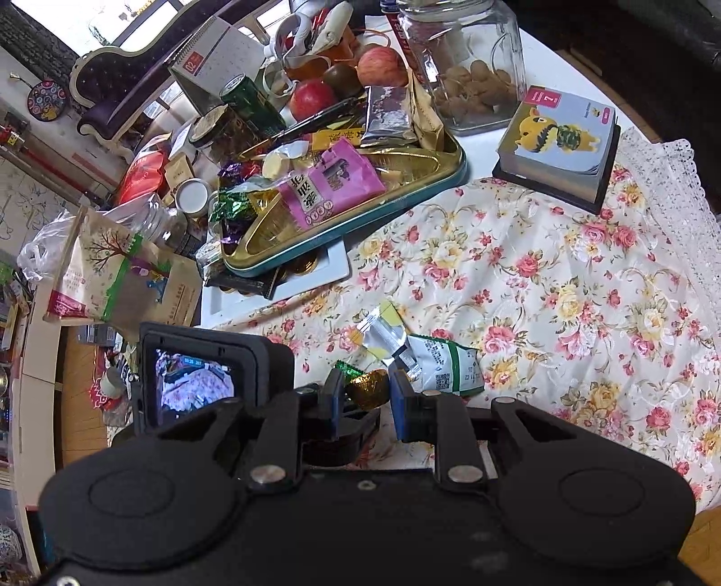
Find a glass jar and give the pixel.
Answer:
[469,58]

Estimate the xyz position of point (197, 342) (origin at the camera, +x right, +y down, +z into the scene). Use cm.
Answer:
(-7.5, 2.0, 13.2)

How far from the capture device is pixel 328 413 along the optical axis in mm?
96

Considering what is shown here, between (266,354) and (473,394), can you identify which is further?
(473,394)

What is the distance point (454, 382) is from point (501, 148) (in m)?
0.240

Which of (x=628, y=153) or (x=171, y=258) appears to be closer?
(x=628, y=153)

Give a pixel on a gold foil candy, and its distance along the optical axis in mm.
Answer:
(369, 386), 134 mm

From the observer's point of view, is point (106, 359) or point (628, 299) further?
point (106, 359)

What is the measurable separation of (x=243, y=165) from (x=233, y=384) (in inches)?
14.44

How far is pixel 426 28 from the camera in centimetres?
25.7

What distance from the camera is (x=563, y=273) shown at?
0.275 m

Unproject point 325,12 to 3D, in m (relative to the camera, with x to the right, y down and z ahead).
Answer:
(-0.094, -0.614, 0.530)

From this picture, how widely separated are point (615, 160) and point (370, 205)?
0.289 m

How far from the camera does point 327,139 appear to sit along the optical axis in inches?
14.34

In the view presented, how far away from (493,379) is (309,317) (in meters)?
0.205

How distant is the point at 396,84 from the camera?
0.419 meters

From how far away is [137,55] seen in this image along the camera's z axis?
4.861ft

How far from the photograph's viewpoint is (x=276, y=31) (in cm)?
48.5

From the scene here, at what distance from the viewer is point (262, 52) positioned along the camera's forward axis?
0.562 metres
